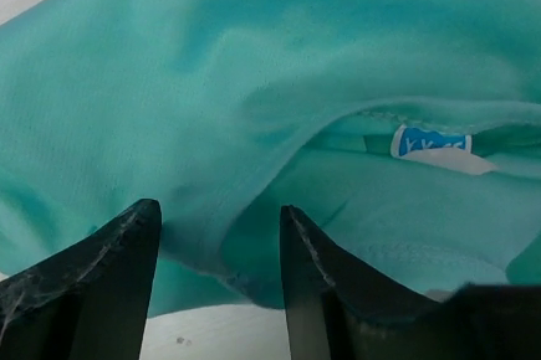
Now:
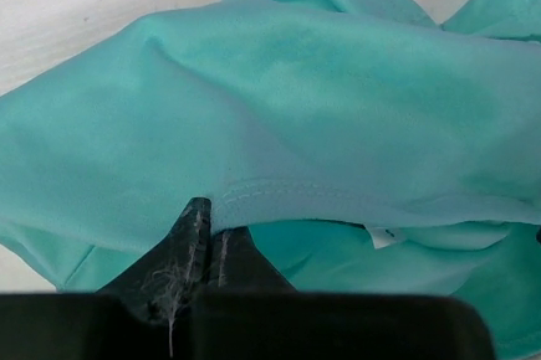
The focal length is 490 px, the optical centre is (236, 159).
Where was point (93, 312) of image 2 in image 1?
on the gripper
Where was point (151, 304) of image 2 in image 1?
on the gripper
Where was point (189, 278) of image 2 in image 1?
on the gripper
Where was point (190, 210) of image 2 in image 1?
on the gripper
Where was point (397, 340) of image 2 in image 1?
on the gripper
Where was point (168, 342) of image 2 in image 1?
on the gripper
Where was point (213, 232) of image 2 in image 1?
on the gripper
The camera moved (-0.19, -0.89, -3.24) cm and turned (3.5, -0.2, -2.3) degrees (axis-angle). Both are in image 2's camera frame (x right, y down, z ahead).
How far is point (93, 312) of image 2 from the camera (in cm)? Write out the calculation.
In image 1: it moves with the camera, so can't triangulate
Depth: about 3.7 cm
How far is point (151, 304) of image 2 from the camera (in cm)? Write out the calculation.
In image 1: it moves with the camera, so can't triangulate
Depth: about 7.2 cm
